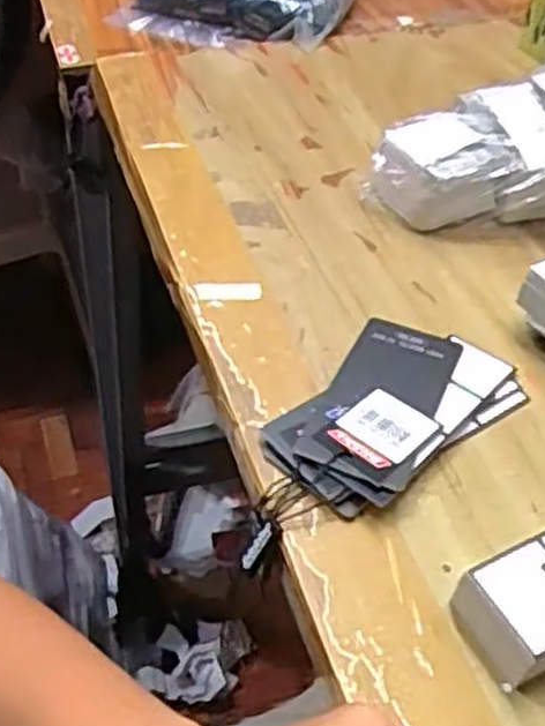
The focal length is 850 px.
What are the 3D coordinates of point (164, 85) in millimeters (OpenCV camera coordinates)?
(-77, -199, 595)

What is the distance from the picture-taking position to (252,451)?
386 millimetres

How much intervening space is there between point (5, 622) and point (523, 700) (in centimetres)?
19.0

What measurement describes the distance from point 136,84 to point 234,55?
0.091 metres

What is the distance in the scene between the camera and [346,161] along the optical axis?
0.549 m

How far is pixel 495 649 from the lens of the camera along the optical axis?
31.7cm

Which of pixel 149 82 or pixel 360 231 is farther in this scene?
pixel 149 82

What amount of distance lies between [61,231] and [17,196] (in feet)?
0.272

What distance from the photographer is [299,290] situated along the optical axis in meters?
0.457

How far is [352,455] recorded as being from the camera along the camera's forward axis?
0.369 meters

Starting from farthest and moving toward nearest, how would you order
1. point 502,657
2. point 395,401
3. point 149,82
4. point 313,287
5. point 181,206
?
point 149,82 → point 181,206 → point 313,287 → point 395,401 → point 502,657

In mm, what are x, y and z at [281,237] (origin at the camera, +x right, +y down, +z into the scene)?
(5, -73, 491)

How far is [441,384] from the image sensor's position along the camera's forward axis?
1.355 feet

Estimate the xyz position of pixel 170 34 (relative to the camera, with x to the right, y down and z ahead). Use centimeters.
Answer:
(-8.3, -26.9, 67.6)

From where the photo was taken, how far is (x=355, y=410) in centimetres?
39.1

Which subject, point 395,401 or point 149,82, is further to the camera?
point 149,82

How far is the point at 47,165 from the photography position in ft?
3.763

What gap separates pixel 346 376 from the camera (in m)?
0.410

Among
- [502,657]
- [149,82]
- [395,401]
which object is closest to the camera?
[502,657]

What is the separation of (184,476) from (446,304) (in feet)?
1.942

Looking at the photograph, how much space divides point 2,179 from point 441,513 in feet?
3.138

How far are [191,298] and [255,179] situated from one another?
0.113 meters

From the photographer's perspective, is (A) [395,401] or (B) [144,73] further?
(B) [144,73]
